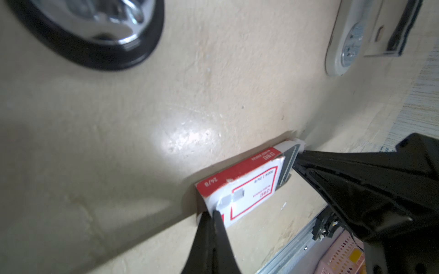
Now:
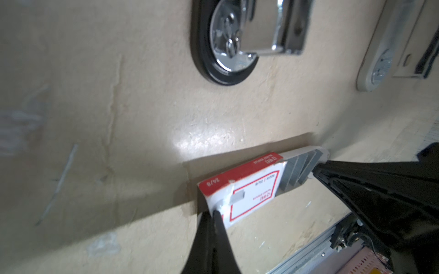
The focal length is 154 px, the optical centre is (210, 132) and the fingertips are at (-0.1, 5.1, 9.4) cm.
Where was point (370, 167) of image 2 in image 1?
[345, 157]
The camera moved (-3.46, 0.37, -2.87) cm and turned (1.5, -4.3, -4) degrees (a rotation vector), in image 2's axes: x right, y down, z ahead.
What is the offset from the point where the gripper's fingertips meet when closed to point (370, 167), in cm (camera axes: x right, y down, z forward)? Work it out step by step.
Same point in image 1: (345, 157)
Lens distortion: small
Without the rotation = (345, 157) rotated by (-1.5, 4.3, 4) degrees = (365, 174)
Shift in y = 174 − 167 = 7 px, too small to triangulate
Depth ≈ 13.0 cm
Right of the camera ≈ 13.6 cm
Down from the camera ≈ 2.8 cm
From the fingertips = (right, down, depth) − fingertips = (13.6, 2.8, 13.0) − (-0.1, 5.1, 9.4) = (13.7, -2.3, 3.6) cm
Between the fingers? no
